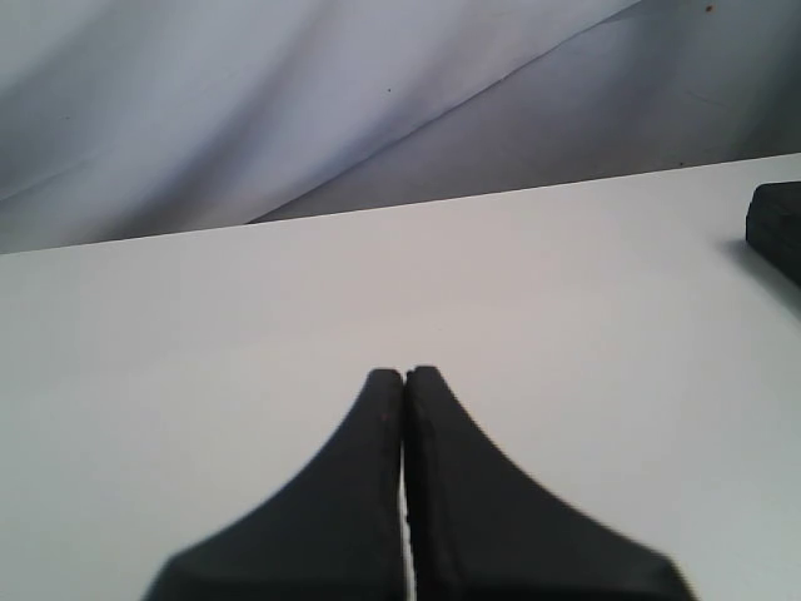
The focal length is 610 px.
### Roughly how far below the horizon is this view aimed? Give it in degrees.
32°

